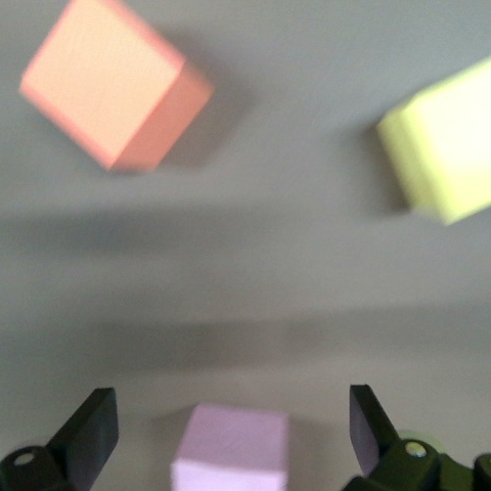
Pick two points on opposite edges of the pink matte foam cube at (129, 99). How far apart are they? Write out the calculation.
Real size ≈ 8.1 cm
Edges: (51, 31), (176, 140)
Size in pixels = √((176 − 51)² + (140 − 31)²) = 166 px
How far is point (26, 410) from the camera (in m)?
0.286
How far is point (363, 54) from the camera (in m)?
0.228
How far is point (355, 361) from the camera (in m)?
0.261
